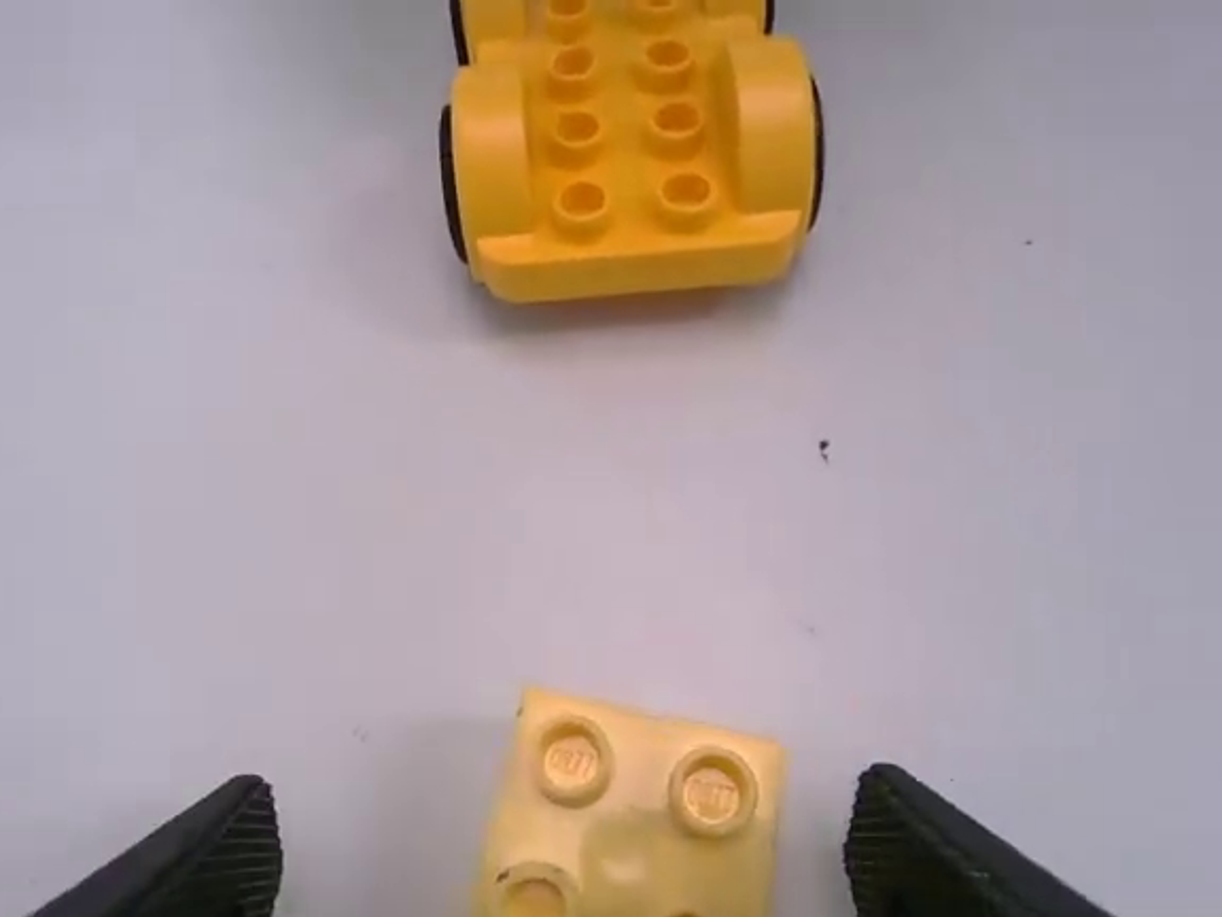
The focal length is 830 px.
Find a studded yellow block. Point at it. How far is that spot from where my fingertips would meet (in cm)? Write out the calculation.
Where the fingertips would meet: pixel (565, 818), depth ≈ 9.5 cm
Studded yellow block: pixel (620, 901), depth ≈ 9.1 cm
Forward = object depth - fingertip depth = 9.1 - 9.5 = -0.4 cm
Right of the fingertips ≈ 0.6 cm
Down from the fingertips ≈ 0.8 cm
Straight-line distance = √(forward² + right² + down²) = √((-0.4)² + 0.6² + 0.8²) = 1.1 cm
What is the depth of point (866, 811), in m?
0.09
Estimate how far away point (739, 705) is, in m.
0.12
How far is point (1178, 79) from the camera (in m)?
0.16
